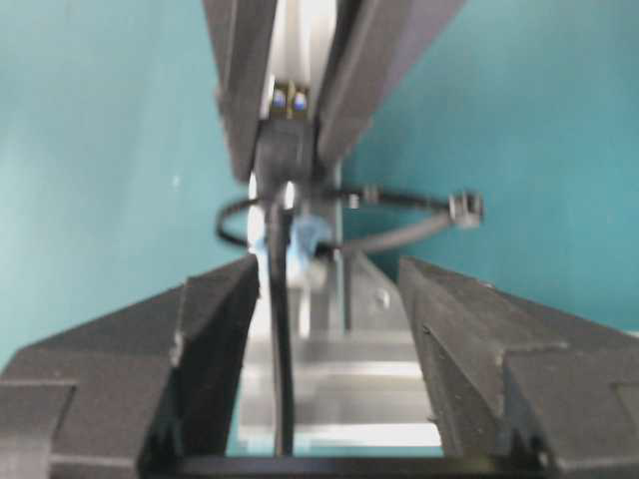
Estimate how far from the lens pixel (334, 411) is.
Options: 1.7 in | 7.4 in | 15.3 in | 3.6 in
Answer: 7.4 in
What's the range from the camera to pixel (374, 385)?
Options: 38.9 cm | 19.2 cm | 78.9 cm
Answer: 19.2 cm
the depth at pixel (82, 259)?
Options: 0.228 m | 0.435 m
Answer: 0.228 m
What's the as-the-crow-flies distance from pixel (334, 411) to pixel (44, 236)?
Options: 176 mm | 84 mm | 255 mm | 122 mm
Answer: 122 mm
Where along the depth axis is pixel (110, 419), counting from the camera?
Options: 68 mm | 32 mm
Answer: 68 mm
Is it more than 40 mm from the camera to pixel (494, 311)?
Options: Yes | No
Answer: Yes
